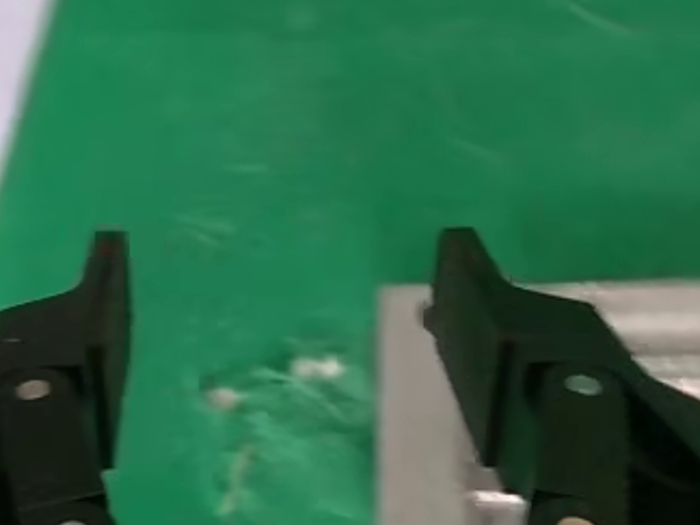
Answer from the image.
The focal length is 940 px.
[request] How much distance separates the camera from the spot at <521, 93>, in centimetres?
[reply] around 27.0 centimetres
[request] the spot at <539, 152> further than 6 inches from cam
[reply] yes
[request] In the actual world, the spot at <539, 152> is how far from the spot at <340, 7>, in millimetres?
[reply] around 77 millimetres
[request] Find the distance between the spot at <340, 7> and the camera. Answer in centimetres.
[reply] around 29.0 centimetres
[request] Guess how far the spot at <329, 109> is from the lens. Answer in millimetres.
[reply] around 276 millimetres
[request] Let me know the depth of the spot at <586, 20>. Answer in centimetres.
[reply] around 27.6 centimetres
